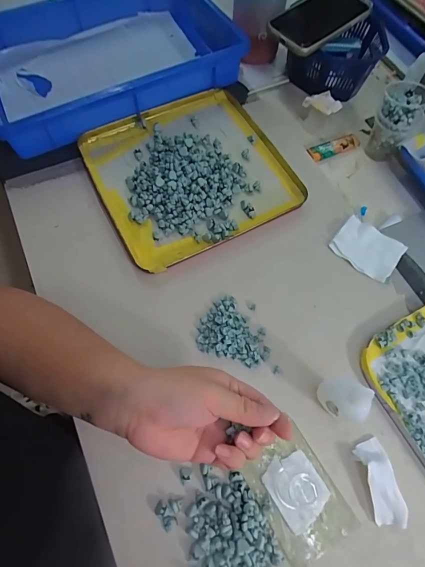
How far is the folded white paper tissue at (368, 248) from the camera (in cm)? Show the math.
Opposite edges: (338, 230), (395, 267)
Physical span ≈ 8.4 cm
Span in the image = √((395 − 338)² + (267 − 230)²) = 68 px
Focal length ≈ 350 px
Depth = focal length × physical span / span in the image = 350 × 8.4 / 68 = 43.2 cm
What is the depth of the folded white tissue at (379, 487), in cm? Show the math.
Opposite edges: (372, 437), (402, 528)
Physical span ≈ 8.9 cm
Span in the image = √((402 − 372)² + (528 − 437)²) = 96 px
Depth = focal length × physical span / span in the image = 350 × 8.9 / 96 = 32.4 cm
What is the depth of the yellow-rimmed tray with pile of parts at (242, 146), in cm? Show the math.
Opposite edges: (107, 210), (266, 136)
Physical span ≈ 23.7 cm
Span in the image = √((266 − 107)² + (210 − 136)²) = 175 px
Depth = focal length × physical span / span in the image = 350 × 23.7 / 175 = 47.4 cm
